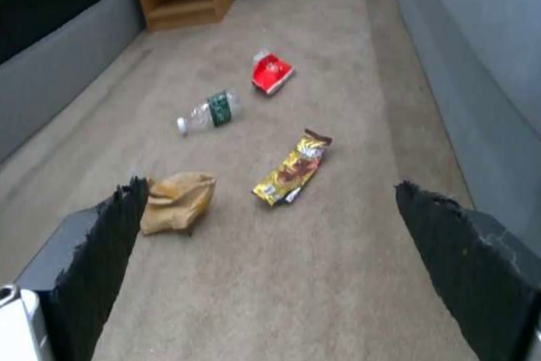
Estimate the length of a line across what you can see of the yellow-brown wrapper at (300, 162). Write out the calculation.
Real size ≈ 19.8 cm
Opposite edges: (265, 202), (324, 136)
Apparent size = √((324 − 265)² + (202 − 136)²) = 89 px
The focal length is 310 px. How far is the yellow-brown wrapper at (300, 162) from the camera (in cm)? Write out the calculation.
Distance = focal length × real size / apparent size = 310 × 19.8 / 89 = 69.0 cm
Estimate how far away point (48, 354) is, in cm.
6.8
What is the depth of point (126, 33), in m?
1.528
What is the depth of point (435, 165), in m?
0.625
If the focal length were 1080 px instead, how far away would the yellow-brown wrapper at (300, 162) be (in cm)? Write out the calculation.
Distance = focal length × real size / apparent size = 1080 × 19.8 / 89 = 240.3 cm
